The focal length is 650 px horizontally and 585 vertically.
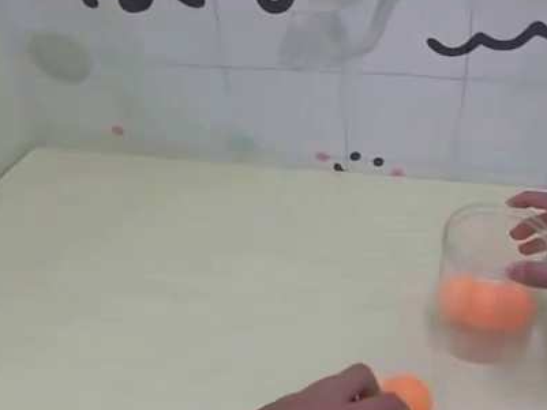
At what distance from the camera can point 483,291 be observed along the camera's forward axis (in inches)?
19.08

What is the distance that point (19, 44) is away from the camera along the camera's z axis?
709mm

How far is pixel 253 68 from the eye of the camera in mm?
668

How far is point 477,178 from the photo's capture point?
68.4 centimetres

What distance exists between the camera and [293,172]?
2.463ft

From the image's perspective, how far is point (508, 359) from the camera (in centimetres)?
50.4

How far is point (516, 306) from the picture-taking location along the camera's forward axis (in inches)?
19.19

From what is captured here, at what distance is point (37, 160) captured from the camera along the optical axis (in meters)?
0.795

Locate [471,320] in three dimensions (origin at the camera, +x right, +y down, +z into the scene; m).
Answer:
(0.152, 0.099, 0.495)

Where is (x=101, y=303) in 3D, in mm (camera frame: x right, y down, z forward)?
(-136, 87, 585)

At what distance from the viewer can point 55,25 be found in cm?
68.8

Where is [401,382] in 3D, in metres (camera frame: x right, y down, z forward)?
(0.093, 0.142, 0.480)
